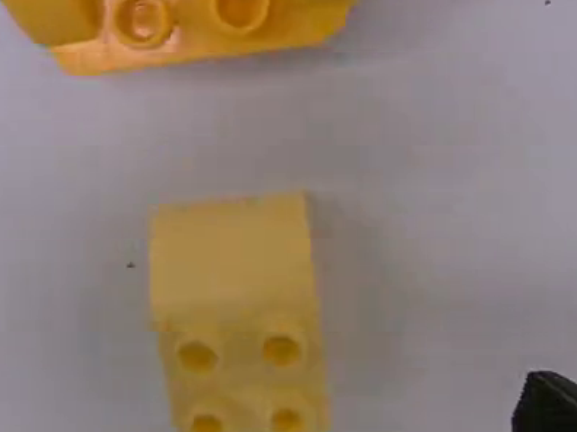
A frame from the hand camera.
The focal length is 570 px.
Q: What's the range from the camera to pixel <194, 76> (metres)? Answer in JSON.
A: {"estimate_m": 0.114}
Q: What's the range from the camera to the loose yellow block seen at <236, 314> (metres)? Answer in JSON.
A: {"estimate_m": 0.109}
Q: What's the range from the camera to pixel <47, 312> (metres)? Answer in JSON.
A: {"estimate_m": 0.131}
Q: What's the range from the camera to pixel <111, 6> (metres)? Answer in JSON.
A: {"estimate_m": 0.088}
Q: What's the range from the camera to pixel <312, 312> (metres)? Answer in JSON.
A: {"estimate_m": 0.110}
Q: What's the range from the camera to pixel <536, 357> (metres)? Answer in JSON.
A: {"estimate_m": 0.138}
